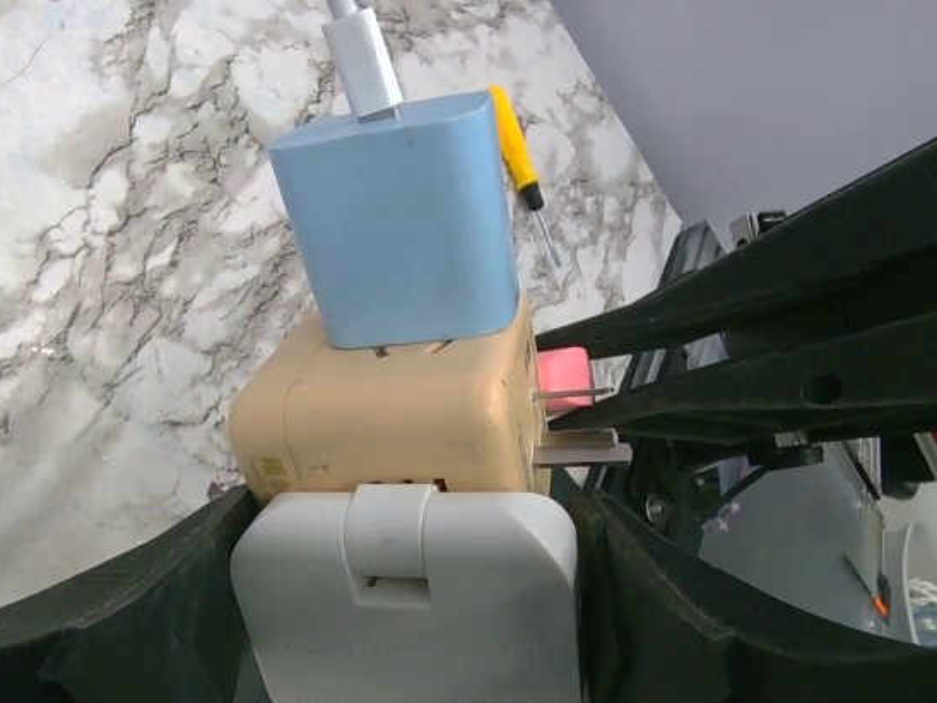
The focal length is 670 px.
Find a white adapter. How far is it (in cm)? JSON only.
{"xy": [407, 608], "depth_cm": 12.0}
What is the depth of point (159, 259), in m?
0.306
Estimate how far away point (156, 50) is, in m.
0.330
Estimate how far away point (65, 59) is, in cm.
29.7
